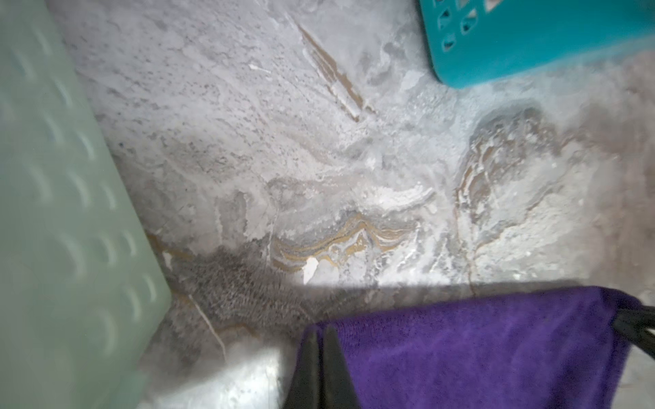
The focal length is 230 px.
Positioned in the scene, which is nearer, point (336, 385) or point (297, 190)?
point (336, 385)

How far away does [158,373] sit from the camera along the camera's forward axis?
0.310 ft

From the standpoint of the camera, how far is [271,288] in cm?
11.0

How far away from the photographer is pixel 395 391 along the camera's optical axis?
4.99 inches

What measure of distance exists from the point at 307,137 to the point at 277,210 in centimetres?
3.7

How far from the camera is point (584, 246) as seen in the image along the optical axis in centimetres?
19.4

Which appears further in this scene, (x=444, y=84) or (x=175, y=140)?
(x=444, y=84)

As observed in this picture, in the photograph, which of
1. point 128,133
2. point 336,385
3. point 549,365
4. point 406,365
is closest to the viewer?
point 336,385

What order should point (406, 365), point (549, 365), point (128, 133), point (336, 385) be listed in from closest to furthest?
point (336, 385) < point (128, 133) < point (406, 365) < point (549, 365)

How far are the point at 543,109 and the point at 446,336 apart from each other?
0.176 metres

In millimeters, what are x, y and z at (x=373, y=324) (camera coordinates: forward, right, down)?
(120, 28, 56)

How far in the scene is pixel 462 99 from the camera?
0.148 m

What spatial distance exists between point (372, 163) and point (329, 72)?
5.0 centimetres

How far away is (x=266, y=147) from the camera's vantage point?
0.108 metres

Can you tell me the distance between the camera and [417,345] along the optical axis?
129 mm

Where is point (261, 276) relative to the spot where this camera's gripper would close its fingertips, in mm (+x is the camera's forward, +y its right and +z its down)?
(14, -27, -22)

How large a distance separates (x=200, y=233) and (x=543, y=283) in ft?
0.789

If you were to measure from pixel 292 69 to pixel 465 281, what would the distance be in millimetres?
158

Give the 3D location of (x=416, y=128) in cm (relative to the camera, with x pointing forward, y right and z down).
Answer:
(13.7, 5.7, -4.6)

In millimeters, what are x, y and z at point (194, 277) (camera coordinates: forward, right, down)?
(99, -54, 27)

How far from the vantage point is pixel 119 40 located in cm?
9.0

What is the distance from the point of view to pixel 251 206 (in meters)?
0.106

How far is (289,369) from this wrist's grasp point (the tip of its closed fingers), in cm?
3.2

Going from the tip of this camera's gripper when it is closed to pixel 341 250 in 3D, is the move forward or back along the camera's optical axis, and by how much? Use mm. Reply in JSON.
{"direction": "forward", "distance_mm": 27}

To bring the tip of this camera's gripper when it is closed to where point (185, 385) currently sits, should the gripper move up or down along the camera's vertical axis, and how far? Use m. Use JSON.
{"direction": "down", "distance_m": 0.019}

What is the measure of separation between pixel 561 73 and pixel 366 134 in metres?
0.186
